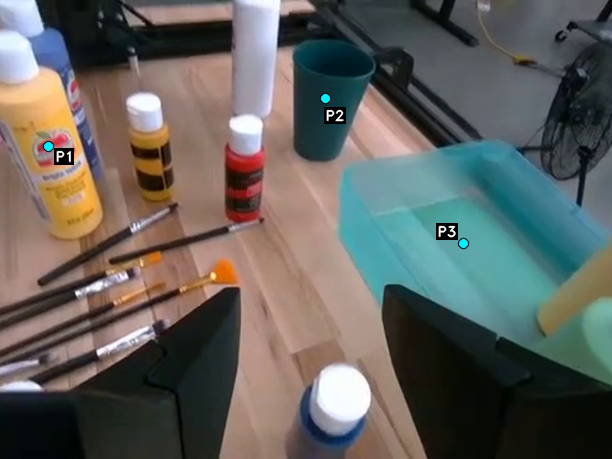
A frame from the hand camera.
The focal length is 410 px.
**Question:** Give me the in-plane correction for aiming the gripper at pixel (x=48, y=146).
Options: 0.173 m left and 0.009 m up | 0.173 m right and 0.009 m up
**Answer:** 0.173 m left and 0.009 m up

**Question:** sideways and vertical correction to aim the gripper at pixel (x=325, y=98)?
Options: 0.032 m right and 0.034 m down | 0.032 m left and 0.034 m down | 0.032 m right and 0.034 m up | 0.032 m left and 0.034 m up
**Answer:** 0.032 m right and 0.034 m up

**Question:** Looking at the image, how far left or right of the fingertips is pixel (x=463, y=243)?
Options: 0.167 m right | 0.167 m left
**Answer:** 0.167 m right

